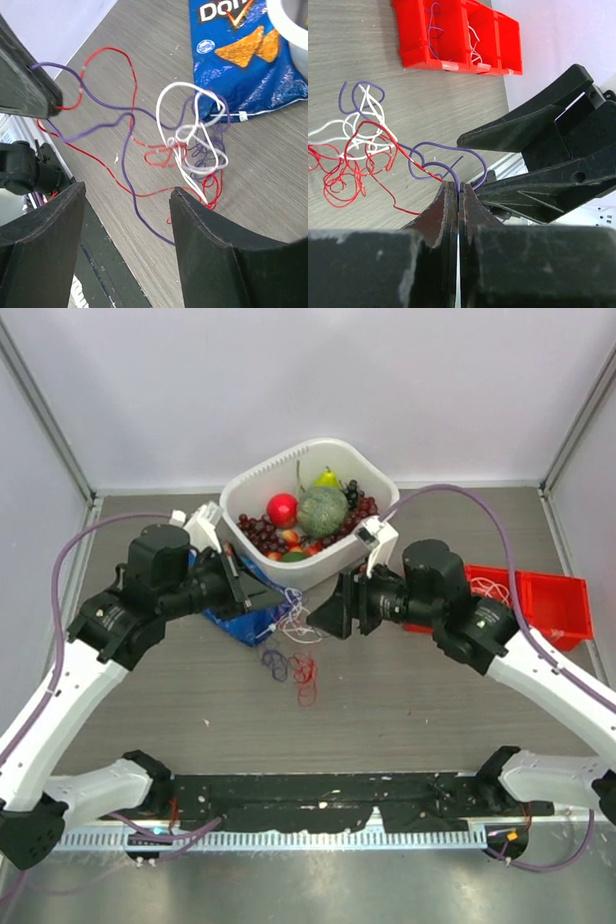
the blue chip bag located at (243, 59) left or right of hand: right
fingertip plane to the blue chip bag located at (243, 59) (inches): 11.1
